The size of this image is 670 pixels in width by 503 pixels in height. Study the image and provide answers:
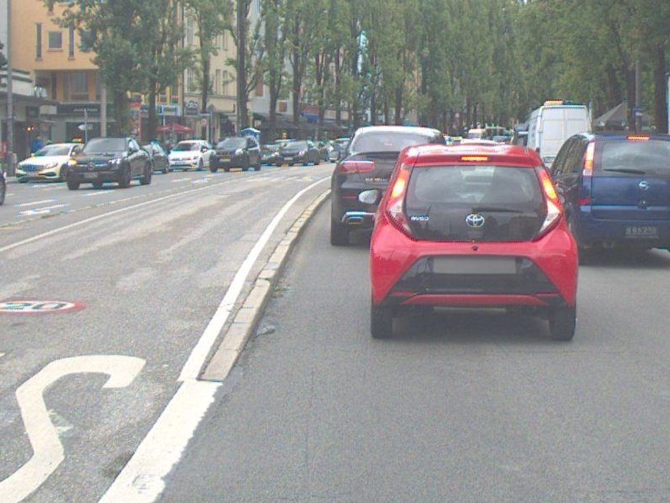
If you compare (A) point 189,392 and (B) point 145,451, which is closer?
(B) point 145,451

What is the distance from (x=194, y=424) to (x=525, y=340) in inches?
150

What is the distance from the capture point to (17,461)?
675 cm

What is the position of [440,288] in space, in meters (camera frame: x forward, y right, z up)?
(10.33, 0.79, -0.26)

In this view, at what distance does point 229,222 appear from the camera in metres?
22.6

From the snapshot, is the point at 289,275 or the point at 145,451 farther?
the point at 289,275

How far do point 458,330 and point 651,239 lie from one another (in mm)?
6031

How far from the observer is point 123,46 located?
80031 mm

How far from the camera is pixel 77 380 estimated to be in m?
8.78

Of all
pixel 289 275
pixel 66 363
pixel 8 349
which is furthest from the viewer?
pixel 289 275

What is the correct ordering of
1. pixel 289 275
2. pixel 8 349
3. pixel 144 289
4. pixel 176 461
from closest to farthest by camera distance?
1. pixel 176 461
2. pixel 8 349
3. pixel 144 289
4. pixel 289 275

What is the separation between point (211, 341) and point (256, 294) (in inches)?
106

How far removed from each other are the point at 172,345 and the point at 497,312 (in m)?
2.48

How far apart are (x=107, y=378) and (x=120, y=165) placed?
3529cm

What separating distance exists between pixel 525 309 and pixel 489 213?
78cm

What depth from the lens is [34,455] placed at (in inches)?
272

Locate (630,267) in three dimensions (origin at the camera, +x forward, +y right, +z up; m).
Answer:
(16.67, 3.63, -0.19)

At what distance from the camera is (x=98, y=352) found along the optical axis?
32.2 ft

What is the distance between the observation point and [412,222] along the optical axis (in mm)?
10453

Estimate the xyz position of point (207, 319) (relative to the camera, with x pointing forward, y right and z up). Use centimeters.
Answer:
(1138, -104, -53)

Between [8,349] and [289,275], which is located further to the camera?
[289,275]

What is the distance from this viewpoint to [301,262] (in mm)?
16601

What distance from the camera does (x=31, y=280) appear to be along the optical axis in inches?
556
